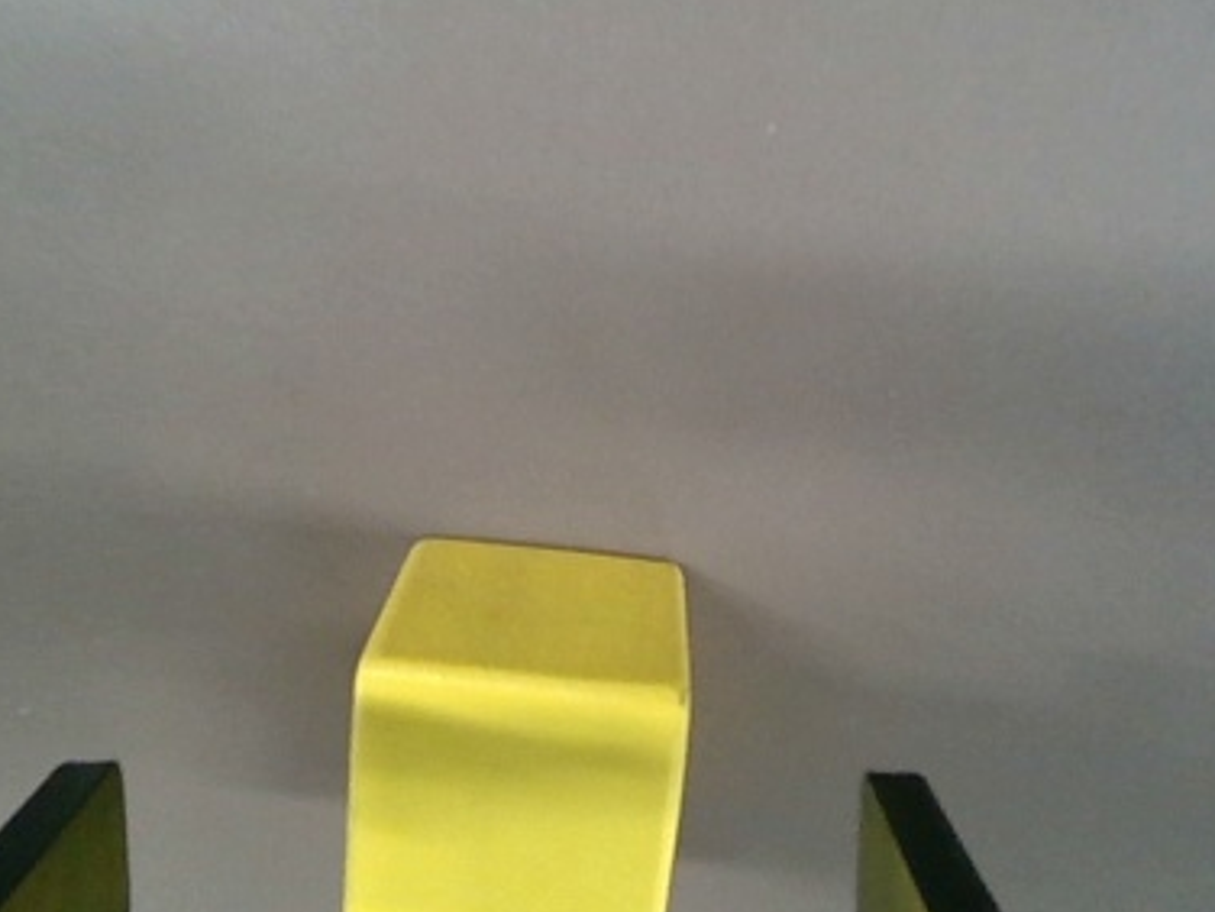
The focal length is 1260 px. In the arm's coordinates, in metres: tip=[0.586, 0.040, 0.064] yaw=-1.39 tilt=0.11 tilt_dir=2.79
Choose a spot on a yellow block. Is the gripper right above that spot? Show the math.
Yellow block: at (525, 680)
Where the gripper would land: (517, 732)
Error right in the image ≈ 0.001 m
Error up in the image ≈ 0.006 m
Image right, in the arm's axes = (cos(yaw), sin(yaw)) = (cos(-1.39), sin(-1.39)) = (0.180, -0.984)
Image up, in the arm's axes = (-sin(yaw), cos(yaw)) = (0.984, 0.180)
Move = error right · image right + error up · image up = 0.001 · (0.180, -0.984) + 0.006 · (0.984, 0.180) = (0.006, 0.000) m
Goal = tip + move = (0.586, 0.040) + (0.006, 0.000) = (0.592, 0.040) m
Length of the move = √(0.006² + 0.000²) = 0.006 m
Lined up (within 0.02 m)? 0.006 < 0.02, so yes
